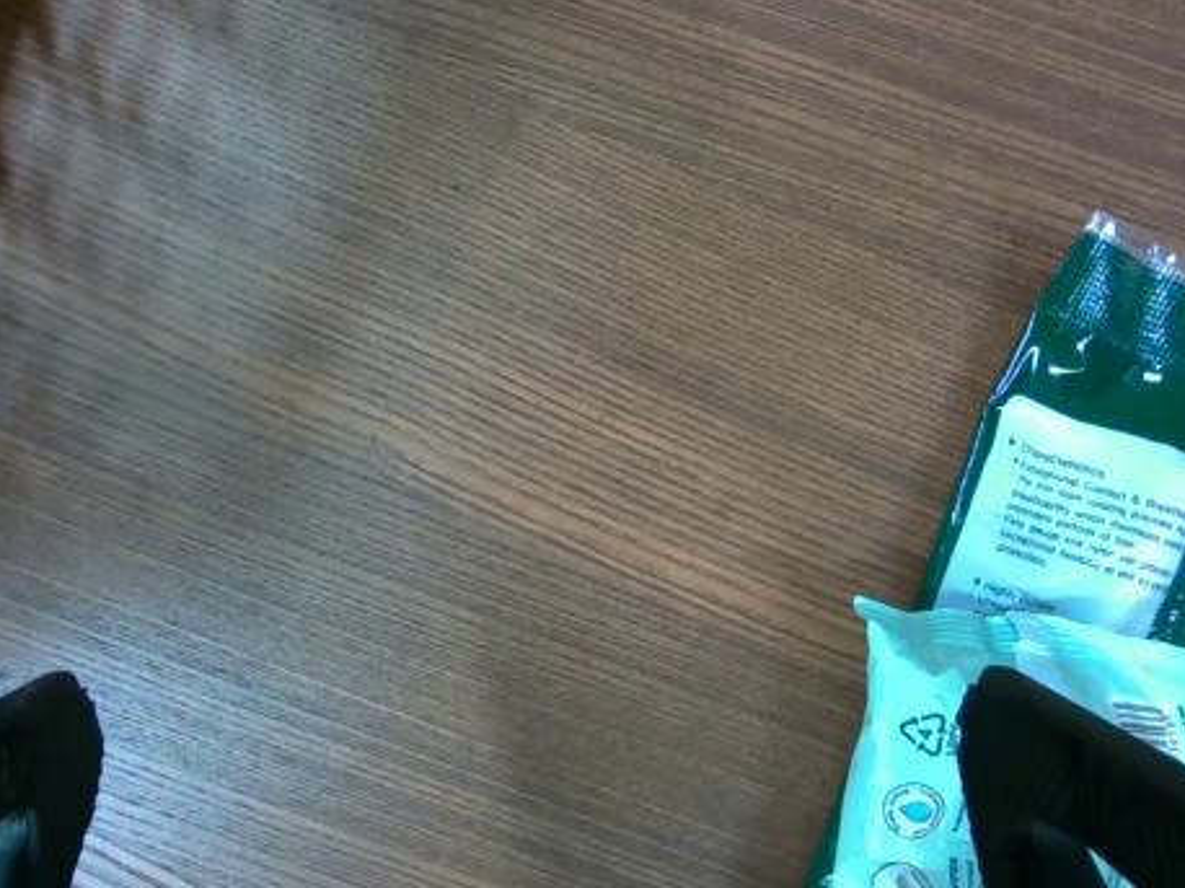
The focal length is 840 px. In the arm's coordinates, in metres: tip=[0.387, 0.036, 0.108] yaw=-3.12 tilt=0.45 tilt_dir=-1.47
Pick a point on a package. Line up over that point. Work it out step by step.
Package: pixel (1150, 684)
Spot straight below the gripper: (548, 553)
Offset right in the picture ~ 0.137 m
Offset up in the picture ~ -0.023 m
Picture right, in the arm's axes = (cos(yaw), sin(yaw)) = (cos(-3.12), sin(-3.12)) = (-1.000, -0.022)
Picture up, in the arm's axes = (-sin(yaw), cos(yaw)) = (0.022, -1.000)
Move = offset right * picture right + offset up * picture up = 0.137 * (-1.000, -0.022) + (-0.023) * (0.022, -1.000) = (-0.138, 0.020) m
Target = tip + move = (0.387, 0.036) + (-0.138, 0.020) = (0.249, 0.056) m
Distance to move = sqrt((-0.138)**2 + 0.020**2) = 0.139 m
Lined up already (within 0.02 m)? 0.139 >= 0.02, so no
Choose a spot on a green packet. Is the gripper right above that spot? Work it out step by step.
Green packet: pixel (1150, 521)
Spot straight below the gripper: (548, 553)
Offset right in the picture ~ 0.144 m
Offset up in the picture ~ 0.012 m
Picture right, in the arm's axes = (cos(yaw), sin(yaw)) = (cos(-3.12), sin(-3.12)) = (-1.000, -0.022)
Picture up, in the arm's axes = (-sin(yaw), cos(yaw)) = (0.022, -1.000)
Move = offset right * picture right + offset up * picture up = 0.144 * (-1.000, -0.022) + 0.012 * (0.022, -1.000) = (-0.144, -0.015) m
Target = tip + move = (0.387, 0.036) + (-0.144, -0.015) = (0.243, 0.021) m
Distance to move = sqrt((-0.144)**2 + (-0.015)**2) = 0.145 m
Lined up (within 0.02 m)? 0.145 >= 0.02, so no
